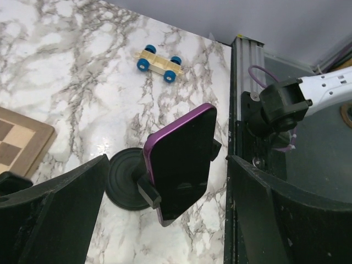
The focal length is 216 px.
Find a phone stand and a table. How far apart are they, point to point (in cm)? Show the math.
Phone stand: at (122, 182), depth ≈ 37.0 cm
Table: at (83, 82), depth ≈ 43.7 cm
Gap across the image ≈ 21.1 cm
Depth gap = 43.7 - 37.0 = 6.7 cm
Straight-line distance = √(gap across the image² + depth gap²) = √(21.1² + 6.7²) = 22.1 cm
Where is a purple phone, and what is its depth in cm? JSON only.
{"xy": [184, 145], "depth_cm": 16.9}
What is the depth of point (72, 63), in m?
0.447
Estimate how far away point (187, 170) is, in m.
0.195
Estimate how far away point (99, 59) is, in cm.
47.0
